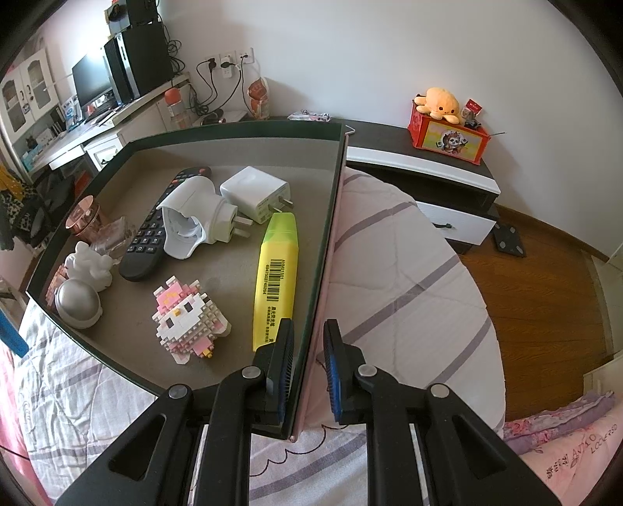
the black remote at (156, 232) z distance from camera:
6.8 in
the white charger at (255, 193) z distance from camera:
7.2 in
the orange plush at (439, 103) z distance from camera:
25.3 in
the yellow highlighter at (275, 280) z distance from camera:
5.9 in
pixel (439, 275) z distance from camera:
6.4 in
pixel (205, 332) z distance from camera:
4.9 in
